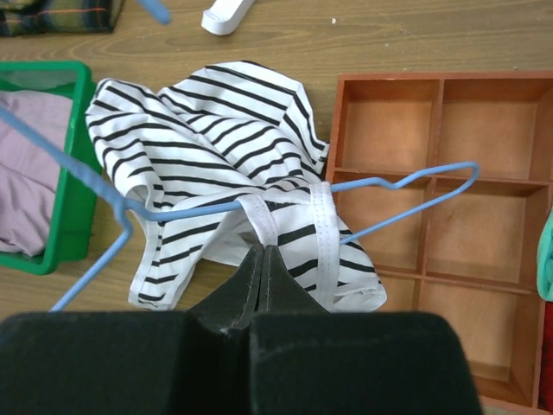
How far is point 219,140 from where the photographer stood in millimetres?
352

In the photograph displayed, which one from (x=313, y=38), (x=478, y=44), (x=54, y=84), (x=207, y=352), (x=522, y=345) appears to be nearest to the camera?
(x=207, y=352)

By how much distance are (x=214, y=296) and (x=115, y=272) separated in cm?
38.1

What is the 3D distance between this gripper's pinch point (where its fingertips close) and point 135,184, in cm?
20.5

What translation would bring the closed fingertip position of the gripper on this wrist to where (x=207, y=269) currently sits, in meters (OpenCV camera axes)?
(-0.074, 0.048, 0.233)

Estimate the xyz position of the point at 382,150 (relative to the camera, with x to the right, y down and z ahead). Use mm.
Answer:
(103, -58, 336)

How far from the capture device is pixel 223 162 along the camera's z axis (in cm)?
32.8

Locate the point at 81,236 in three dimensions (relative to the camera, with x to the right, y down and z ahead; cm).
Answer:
(-24.5, 3.4, 41.8)

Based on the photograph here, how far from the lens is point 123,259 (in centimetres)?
41.7

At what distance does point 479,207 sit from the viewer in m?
0.307

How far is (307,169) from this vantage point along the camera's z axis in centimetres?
31.1

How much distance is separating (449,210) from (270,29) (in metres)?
0.277

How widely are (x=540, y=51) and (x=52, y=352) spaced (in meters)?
0.411

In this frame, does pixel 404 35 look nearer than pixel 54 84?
Yes

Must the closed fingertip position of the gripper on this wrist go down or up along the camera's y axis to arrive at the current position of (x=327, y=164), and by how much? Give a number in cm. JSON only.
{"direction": "up", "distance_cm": 6.3}

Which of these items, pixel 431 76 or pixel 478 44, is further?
pixel 478 44

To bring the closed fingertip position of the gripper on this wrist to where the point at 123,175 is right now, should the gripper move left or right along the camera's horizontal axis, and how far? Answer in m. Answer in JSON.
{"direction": "left", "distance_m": 0.138}

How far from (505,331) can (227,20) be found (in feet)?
1.376

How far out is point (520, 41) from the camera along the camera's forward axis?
0.313 meters

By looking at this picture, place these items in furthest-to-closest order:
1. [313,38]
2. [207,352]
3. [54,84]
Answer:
1. [54,84]
2. [313,38]
3. [207,352]

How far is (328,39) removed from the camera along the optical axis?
367 millimetres

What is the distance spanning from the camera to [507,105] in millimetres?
307

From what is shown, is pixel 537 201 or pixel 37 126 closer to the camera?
pixel 537 201

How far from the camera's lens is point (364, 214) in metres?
0.336

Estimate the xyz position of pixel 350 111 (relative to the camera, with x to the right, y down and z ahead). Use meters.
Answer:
(0.074, -0.101, 0.349)

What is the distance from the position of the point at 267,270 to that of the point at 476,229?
26.7cm

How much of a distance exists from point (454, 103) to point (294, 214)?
23.1cm
